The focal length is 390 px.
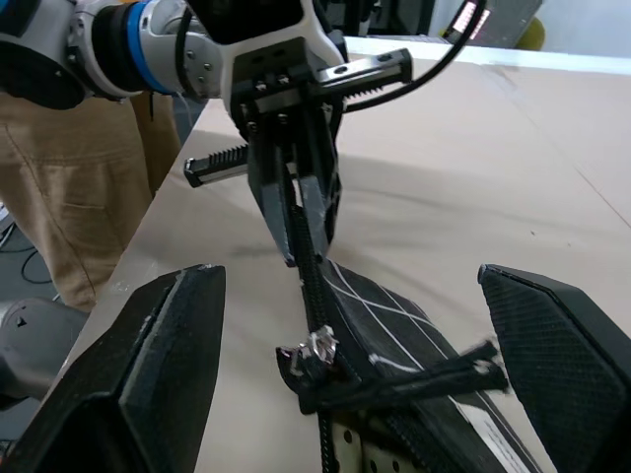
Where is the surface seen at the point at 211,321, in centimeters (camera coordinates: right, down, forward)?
(-2.2, 1.9, 8.8)

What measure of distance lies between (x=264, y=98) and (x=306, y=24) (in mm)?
35

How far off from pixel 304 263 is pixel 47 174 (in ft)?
1.73

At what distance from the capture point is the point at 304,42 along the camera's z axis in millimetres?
166

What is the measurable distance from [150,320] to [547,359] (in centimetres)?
7.3

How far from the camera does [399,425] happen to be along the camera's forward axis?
3.41 inches

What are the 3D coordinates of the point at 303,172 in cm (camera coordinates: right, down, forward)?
(-0.3, -2.6, 16.0)

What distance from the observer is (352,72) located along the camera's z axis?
0.18 meters

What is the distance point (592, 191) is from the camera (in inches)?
14.35

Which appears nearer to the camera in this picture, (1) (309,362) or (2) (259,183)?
(1) (309,362)

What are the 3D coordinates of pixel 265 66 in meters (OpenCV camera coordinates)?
(-0.020, -0.075, 0.171)

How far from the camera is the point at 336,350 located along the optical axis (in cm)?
10.3

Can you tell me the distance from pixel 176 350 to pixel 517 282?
0.07 meters

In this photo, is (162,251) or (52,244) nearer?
(162,251)

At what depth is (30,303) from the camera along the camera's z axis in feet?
1.03

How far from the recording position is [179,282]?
0.08m

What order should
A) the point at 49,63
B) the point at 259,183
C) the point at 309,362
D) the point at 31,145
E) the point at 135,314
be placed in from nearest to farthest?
the point at 135,314 → the point at 309,362 → the point at 259,183 → the point at 49,63 → the point at 31,145

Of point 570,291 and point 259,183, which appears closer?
point 570,291

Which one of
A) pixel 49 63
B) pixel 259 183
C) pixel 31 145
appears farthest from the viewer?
pixel 31 145

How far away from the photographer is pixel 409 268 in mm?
273

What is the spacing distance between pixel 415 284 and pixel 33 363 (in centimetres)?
30.1

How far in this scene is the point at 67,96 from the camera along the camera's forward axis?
0.28 meters

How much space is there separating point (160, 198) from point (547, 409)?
30.6 cm
